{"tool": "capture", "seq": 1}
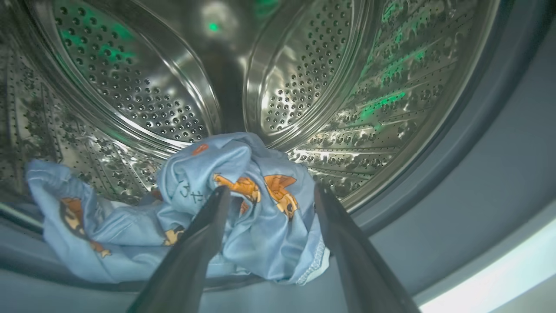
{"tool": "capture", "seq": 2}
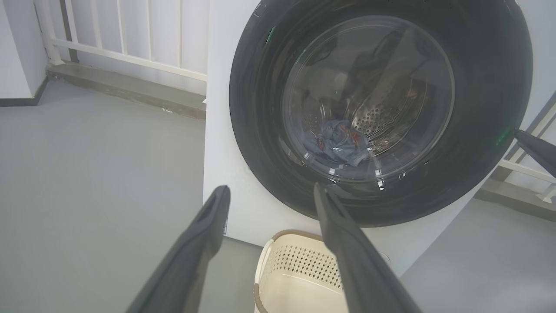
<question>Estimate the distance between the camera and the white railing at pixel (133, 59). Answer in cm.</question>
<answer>128.1</answer>
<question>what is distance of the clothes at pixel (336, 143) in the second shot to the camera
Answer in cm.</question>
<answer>53.2</answer>
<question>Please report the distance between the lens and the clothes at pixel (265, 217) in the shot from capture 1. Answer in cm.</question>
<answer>16.2</answer>
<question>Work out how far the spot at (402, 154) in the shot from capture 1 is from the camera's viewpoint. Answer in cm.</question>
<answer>18.2</answer>
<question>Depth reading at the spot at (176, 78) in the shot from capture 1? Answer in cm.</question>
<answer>34.1</answer>
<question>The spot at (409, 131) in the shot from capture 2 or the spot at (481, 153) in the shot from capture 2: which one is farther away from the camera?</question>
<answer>spot at (409, 131) in the shot from capture 2</answer>
